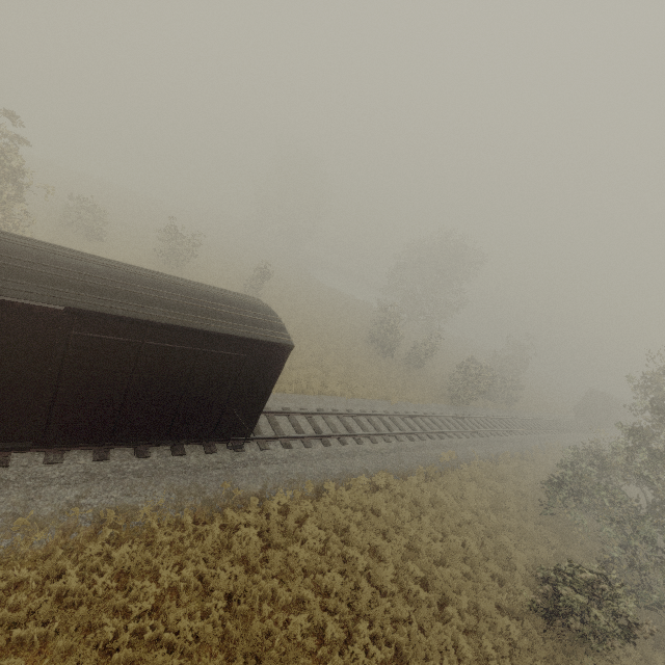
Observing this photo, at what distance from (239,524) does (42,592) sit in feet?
15.1

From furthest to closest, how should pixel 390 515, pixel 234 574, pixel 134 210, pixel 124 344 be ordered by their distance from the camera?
pixel 134 210 > pixel 390 515 > pixel 234 574 > pixel 124 344

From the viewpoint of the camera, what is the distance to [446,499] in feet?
51.1

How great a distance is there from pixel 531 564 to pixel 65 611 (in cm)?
1664

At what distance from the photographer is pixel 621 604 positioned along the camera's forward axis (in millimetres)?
10914

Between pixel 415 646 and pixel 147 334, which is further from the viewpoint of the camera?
pixel 415 646

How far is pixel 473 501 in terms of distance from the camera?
16.5 m

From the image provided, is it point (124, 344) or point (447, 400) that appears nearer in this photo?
point (124, 344)

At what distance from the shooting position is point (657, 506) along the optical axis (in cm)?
1328

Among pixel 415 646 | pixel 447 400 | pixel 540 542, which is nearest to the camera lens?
pixel 415 646

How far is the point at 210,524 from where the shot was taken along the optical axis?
9.62 metres

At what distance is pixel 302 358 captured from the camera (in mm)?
22141

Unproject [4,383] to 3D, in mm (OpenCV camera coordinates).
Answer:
(-6593, 1034, 6688)

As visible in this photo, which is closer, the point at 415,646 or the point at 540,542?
the point at 415,646

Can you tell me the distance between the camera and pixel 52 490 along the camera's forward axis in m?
8.16

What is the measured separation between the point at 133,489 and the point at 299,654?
19.2ft

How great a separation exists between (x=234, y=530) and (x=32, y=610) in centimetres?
450

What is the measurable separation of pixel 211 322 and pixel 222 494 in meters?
5.53

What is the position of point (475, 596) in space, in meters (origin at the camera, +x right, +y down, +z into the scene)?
(5.10, 9.43, 11.86)
